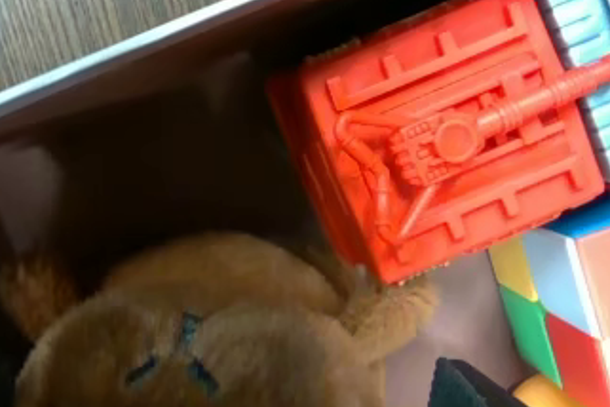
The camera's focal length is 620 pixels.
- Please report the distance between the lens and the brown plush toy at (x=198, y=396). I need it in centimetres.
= 8.2
